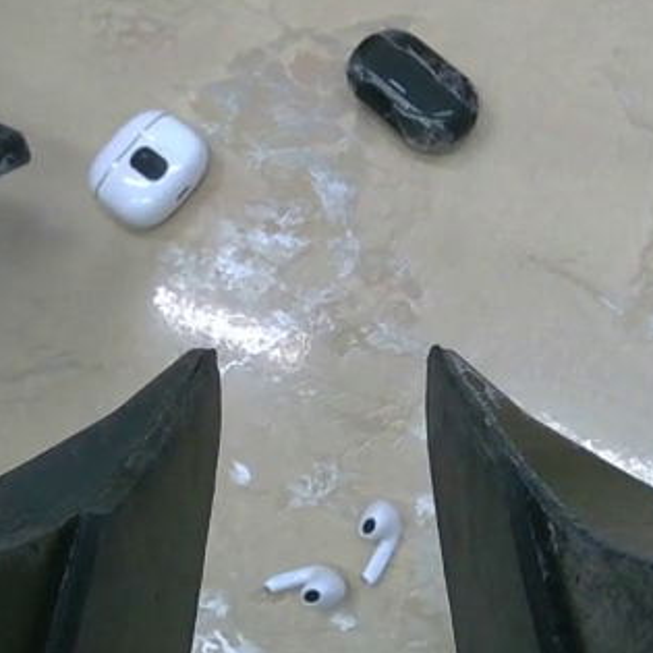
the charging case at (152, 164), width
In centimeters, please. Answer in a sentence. The charging case at (152, 164) has a width of 5.3 centimeters.
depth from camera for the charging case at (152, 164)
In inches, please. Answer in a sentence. The camera is separated from the charging case at (152, 164) by 14.4 inches.
